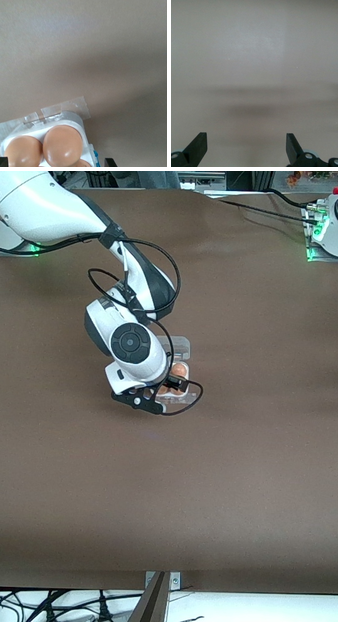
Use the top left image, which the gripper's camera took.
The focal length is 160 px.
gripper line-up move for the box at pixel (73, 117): right by 0.7 in / up by 1.5 in
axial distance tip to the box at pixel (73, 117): 1.5 in
